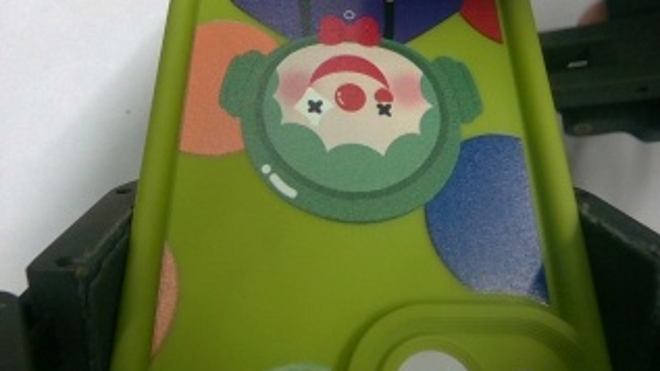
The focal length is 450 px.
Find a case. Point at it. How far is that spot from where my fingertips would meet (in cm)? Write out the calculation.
Where the fingertips would meet: at (342, 203), depth ≈ 11.4 cm
Case: at (321, 267), depth ≈ 6.7 cm
Forward = object depth - fingertip depth = 6.7 - 11.4 = -4.7 cm
Right of the fingertips ≈ -0.7 cm
Down from the fingertips ≈ 0.7 cm
Distance = √(forward² + right² + down²) = √((-4.7)² + (-0.7)² + 0.7²) = 4.8 cm
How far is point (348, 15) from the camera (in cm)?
8.4
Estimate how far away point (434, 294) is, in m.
0.066
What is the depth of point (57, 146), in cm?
17.1
